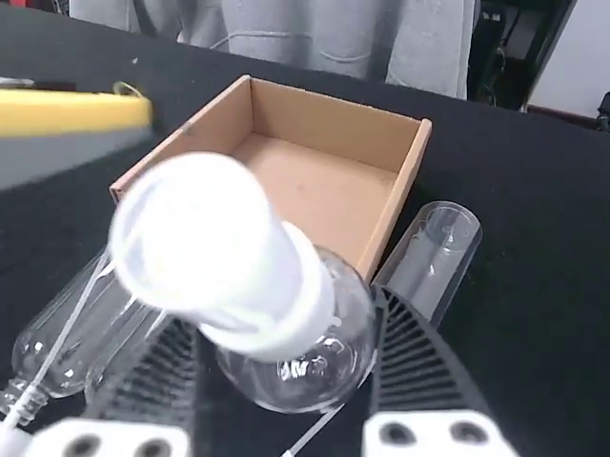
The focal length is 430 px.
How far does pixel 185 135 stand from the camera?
0.29m

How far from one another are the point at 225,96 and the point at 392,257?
0.17 metres

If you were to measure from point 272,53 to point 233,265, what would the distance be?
0.60 meters

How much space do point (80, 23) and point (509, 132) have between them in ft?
1.50

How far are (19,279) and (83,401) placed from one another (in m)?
0.09

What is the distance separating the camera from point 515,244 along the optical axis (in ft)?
0.93

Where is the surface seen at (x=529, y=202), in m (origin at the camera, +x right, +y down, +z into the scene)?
(0.163, -0.015, 0.309)

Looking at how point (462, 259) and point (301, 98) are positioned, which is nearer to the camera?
point (462, 259)

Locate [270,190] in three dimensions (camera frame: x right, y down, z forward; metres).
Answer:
(-0.021, -0.023, 0.309)

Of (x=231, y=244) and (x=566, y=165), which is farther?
(x=566, y=165)

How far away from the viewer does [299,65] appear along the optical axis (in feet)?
2.07

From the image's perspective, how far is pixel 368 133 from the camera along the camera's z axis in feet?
1.03

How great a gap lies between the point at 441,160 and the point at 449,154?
0.033 feet

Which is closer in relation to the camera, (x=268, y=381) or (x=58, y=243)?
(x=268, y=381)

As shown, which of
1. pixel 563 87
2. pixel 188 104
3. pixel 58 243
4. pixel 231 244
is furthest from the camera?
pixel 563 87

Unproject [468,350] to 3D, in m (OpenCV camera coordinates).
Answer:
(0.091, 0.069, 0.236)

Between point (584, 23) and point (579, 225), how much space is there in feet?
4.28

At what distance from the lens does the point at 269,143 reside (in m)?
0.35

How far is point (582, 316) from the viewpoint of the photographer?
0.824ft

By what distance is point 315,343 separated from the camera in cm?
10.2

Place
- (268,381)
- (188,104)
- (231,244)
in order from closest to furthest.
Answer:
(231,244), (268,381), (188,104)

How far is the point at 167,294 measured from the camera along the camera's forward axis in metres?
0.07

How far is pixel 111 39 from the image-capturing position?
454mm
